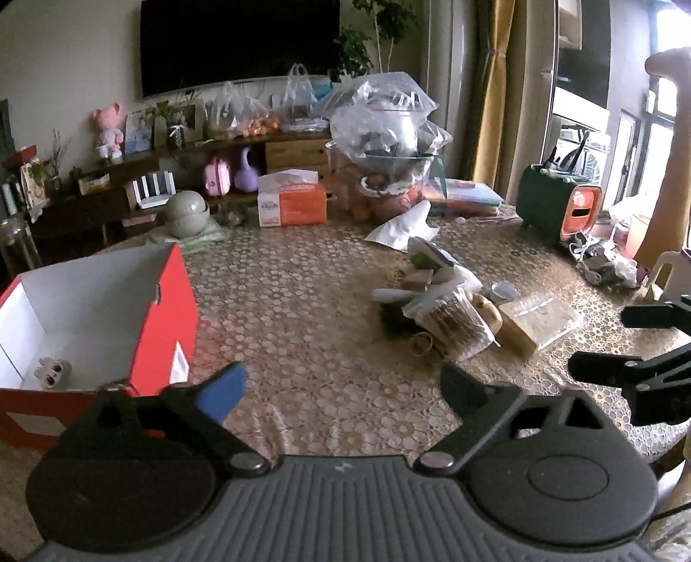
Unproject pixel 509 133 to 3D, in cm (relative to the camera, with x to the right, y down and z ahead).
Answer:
(91.6, -85.3, 147.1)

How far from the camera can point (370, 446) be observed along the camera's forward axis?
0.850 feet

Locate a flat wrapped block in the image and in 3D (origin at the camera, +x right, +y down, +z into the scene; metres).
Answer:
(538, 318), at (0.252, 0.038, 0.365)

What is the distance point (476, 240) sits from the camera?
0.594 metres

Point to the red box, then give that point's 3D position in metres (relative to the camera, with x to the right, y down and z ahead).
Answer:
(169, 311), at (-0.169, 0.022, 0.282)

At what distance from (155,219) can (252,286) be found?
1803 millimetres

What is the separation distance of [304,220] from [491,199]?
1.389 feet

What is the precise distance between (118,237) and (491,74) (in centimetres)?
235.5

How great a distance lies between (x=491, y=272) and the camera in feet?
1.633

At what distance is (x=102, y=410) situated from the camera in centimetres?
7.2

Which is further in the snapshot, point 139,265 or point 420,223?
point 420,223

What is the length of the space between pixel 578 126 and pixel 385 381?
217.4cm

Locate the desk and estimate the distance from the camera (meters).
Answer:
(302,311), 0.410 meters

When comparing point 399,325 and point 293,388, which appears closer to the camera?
point 293,388

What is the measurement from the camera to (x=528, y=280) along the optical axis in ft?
1.579

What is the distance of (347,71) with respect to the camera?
154.5 cm

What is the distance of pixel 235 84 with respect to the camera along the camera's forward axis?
149.9cm

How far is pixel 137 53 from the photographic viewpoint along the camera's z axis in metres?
1.272

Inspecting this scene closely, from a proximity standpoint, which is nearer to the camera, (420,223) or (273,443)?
(273,443)

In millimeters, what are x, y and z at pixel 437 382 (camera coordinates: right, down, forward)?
(97, 97, 318)

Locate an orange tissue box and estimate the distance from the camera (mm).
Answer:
[292,203], 589 mm
